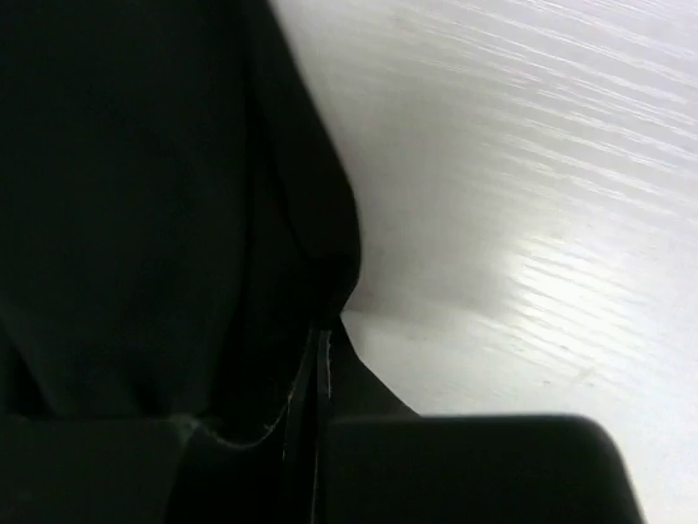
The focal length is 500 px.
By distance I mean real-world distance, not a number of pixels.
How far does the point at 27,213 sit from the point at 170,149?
0.187 ft

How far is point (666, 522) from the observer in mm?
166

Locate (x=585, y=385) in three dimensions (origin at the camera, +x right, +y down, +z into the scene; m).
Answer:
(0.071, 0.037, 0.151)

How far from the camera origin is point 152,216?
0.500ft

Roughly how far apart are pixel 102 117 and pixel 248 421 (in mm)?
110

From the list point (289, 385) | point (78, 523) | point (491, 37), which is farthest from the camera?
point (491, 37)

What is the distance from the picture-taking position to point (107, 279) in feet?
0.534

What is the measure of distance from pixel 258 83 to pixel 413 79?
0.041 meters

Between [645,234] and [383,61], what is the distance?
3.13 inches

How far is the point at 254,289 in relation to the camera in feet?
0.509

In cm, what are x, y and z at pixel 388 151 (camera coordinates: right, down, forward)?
(1.1, -2.9, 13.4)

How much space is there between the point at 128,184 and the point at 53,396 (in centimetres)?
9.3

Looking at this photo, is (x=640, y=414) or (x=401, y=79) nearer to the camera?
(x=401, y=79)

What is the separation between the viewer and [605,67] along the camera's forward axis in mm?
114

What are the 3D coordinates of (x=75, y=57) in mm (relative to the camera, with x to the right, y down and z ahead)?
(-76, -57, 137)

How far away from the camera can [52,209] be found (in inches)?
6.17

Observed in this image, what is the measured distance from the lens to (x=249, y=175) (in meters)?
0.142

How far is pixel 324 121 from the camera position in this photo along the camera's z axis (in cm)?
13.4

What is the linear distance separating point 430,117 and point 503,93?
0.060 feet

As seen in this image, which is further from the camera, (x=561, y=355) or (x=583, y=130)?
(x=561, y=355)

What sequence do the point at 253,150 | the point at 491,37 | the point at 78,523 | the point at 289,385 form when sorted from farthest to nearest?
1. the point at 253,150
2. the point at 491,37
3. the point at 289,385
4. the point at 78,523

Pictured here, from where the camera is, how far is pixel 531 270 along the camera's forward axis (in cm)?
13.9
